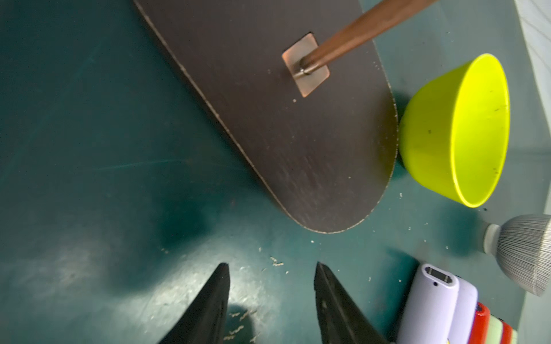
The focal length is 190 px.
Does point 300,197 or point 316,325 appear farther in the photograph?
point 316,325

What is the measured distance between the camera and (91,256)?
0.087m

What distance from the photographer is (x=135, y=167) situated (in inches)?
3.60

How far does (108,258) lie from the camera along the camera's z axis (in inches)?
3.54

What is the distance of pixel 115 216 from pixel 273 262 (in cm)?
9.4

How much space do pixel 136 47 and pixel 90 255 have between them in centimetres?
9.0

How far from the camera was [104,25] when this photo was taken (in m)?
0.082

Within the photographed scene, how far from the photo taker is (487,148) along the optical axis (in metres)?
0.186

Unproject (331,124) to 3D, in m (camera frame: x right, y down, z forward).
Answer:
(0.039, -0.026, 0.127)

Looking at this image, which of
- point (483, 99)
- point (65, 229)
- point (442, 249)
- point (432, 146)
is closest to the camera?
point (65, 229)

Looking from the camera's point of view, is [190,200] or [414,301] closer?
[190,200]

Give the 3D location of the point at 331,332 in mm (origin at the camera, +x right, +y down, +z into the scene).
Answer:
(24, 63, 78)

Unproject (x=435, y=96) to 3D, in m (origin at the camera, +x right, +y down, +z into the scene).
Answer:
(0.124, -0.050, 0.146)

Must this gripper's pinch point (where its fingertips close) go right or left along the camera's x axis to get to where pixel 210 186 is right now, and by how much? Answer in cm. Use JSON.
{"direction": "left", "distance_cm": 3.5}

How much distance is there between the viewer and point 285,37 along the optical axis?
107 mm

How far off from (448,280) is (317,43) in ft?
0.822

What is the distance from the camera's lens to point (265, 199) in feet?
0.409

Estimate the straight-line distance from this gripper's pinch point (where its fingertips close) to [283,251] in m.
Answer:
0.041

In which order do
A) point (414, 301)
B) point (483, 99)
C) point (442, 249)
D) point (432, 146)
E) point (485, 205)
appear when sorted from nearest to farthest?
point (432, 146) → point (483, 99) → point (414, 301) → point (442, 249) → point (485, 205)

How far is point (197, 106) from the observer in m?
0.101

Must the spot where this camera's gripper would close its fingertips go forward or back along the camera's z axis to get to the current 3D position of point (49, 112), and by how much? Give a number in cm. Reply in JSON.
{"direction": "back", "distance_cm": 1.8}

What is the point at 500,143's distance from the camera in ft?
0.598

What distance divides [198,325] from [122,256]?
0.059 meters

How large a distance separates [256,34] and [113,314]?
14.8 cm

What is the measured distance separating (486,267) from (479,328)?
0.454 ft

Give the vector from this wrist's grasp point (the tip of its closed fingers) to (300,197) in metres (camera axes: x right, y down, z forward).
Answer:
(0.017, -0.032, 0.022)
